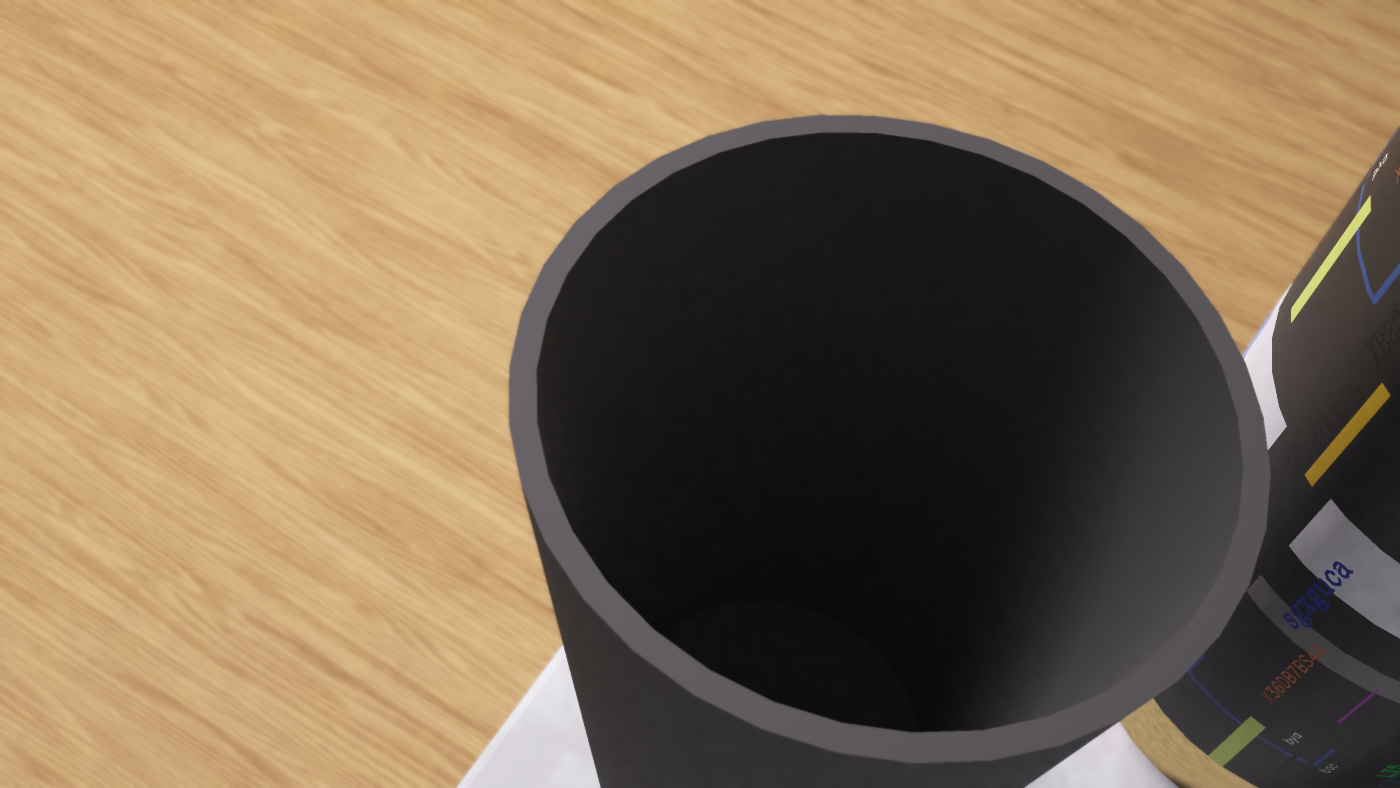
Q1. Looking at this photo, would you say the spot at (x=139, y=525) is nearer to the camera than the spot at (x=1056, y=34)?
A1. Yes

Q2. Quick one: the cup near (x=875, y=461) nearer the lens than the spot at (x=915, y=742)?
A2. No

Q3. How far off is the spot at (x=554, y=365) from whoever took this picture in centimeters?
A3. 16.9 centimetres

Q4. Distance, the spot at (x=554, y=365) to the cup near (x=875, y=461) in centimeters?
A4. 7.7 centimetres

Q5. Give me the range from the camera to the spot at (x=768, y=166). Give it in centimeters.
A5. 18.4 centimetres

